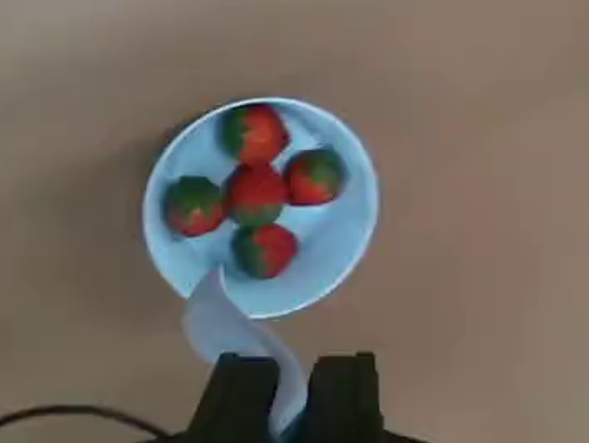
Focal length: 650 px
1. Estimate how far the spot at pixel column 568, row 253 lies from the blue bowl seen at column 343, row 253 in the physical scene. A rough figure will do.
19 centimeters or so.
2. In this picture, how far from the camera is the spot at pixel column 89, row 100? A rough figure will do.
The depth is 33 centimeters.
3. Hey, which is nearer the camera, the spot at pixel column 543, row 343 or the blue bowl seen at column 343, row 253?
The blue bowl seen at column 343, row 253 is nearer.
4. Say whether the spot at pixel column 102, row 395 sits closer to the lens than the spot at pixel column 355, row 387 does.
No
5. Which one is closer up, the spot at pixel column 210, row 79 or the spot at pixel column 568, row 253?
I'd say the spot at pixel column 210, row 79.
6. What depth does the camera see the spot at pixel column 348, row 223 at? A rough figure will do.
It's about 36 centimeters away.
